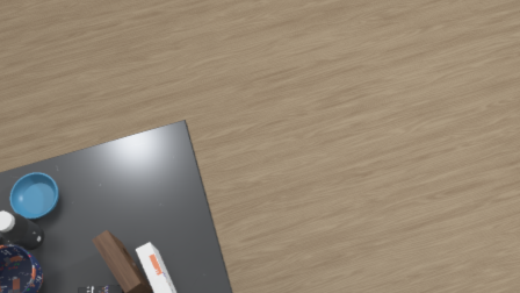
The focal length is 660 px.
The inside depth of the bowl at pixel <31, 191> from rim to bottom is 0.021 m.
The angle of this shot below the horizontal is 70 degrees.
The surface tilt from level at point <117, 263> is 1 degree.
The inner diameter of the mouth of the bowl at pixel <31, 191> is 0.077 m.
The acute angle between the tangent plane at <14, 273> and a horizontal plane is 0 degrees.
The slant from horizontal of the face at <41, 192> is 0 degrees.
